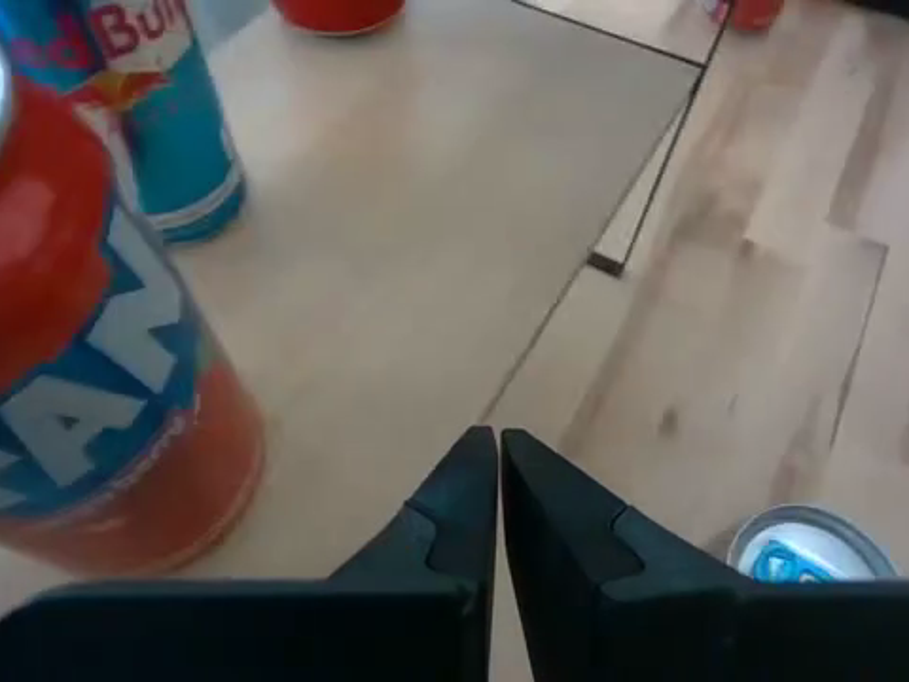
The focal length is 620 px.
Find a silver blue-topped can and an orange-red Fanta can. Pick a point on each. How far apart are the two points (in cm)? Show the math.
Silver blue-topped can: pixel (805, 550), depth ≈ 18.1 cm
Orange-red Fanta can: pixel (0, 360), depth ≈ 7.8 cm
Offset in the image plane ≈ 17.5 cm
Depth offset = 18.1 − 7.8 = 10.3 cm
Straight-line distance = √(offset in the image plane² + depth offset²) = √(17.5² + 10.3²) = 20.3 cm
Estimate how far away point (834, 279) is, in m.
0.394
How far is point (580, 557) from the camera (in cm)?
6.2
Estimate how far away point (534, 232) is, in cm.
22.5
